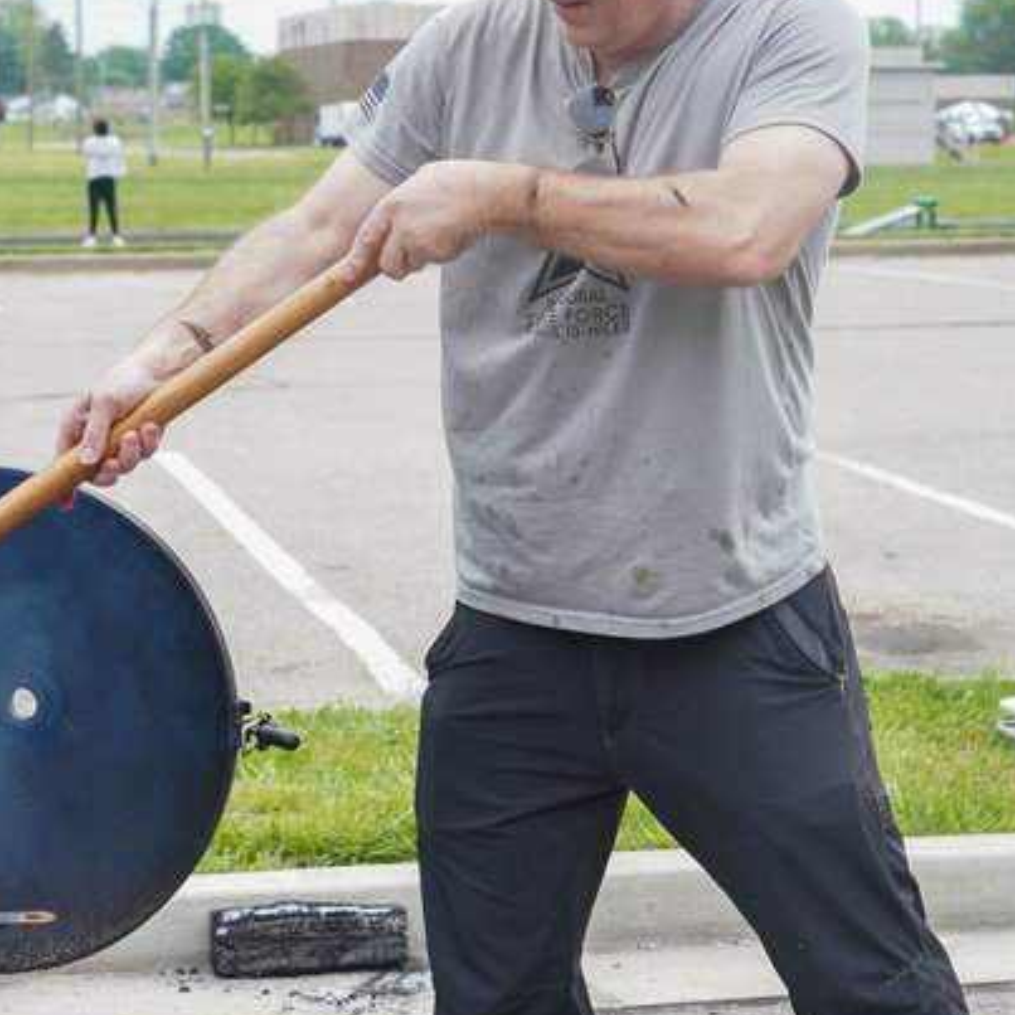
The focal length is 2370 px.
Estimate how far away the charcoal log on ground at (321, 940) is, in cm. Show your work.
Edge pixels: (208, 944), (409, 932)
Physical size ~ 35.4 cm
Size in the image = sqrt((409 - 208)**2 + (944 - 932)**2) = 201 px
Distance from the camera = focal length * physical size / size in the image = 2370 * 35.4 / 201 = 417.4 cm
